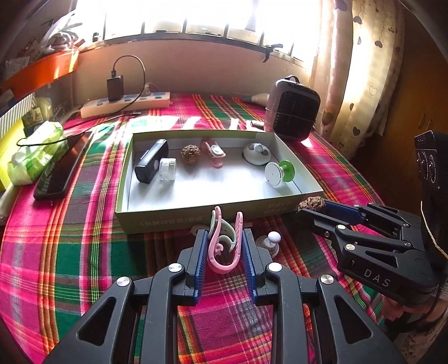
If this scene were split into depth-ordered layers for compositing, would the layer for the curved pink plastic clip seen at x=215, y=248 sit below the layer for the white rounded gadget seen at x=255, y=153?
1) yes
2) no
2

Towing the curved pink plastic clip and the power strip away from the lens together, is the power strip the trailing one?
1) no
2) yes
1

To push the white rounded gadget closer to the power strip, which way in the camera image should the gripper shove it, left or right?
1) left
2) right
1

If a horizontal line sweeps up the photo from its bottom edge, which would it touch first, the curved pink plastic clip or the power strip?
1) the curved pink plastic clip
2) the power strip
1

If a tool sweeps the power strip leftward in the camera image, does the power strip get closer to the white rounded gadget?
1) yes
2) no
2

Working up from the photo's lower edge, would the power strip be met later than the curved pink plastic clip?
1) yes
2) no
1

